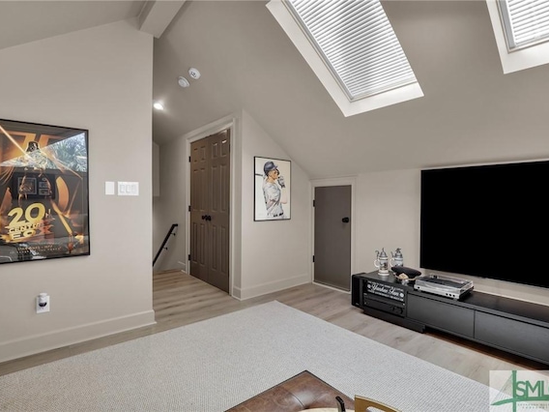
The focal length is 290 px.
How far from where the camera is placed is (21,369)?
6.91 ft

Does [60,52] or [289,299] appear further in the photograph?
[289,299]

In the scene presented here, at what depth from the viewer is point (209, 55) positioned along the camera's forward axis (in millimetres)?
3227

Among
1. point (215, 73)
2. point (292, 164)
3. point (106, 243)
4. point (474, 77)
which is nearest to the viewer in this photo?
point (474, 77)

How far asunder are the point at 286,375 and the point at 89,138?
252cm

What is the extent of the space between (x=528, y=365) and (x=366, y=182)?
2291 millimetres

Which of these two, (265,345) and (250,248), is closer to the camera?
(265,345)

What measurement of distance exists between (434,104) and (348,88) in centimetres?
86

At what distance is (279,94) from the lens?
126 inches

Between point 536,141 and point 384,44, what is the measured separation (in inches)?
57.5

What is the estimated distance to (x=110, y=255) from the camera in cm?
270

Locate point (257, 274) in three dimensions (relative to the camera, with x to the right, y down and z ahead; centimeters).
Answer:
(-22, 90, 383)

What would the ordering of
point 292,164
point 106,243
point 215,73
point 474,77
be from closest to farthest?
point 474,77, point 106,243, point 215,73, point 292,164

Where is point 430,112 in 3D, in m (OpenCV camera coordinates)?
(1.38, -0.82, 2.55)

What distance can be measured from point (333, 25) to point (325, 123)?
99 centimetres

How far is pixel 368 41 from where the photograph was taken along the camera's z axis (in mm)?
2516

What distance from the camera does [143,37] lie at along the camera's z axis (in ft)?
9.36

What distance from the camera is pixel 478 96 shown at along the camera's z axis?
2233 millimetres

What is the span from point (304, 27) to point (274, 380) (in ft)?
9.47

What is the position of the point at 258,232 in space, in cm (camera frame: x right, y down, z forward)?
(-21, 35, 384)

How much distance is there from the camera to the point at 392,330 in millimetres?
2763

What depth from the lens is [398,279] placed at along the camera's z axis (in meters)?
2.99

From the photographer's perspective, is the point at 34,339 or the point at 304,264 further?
the point at 304,264
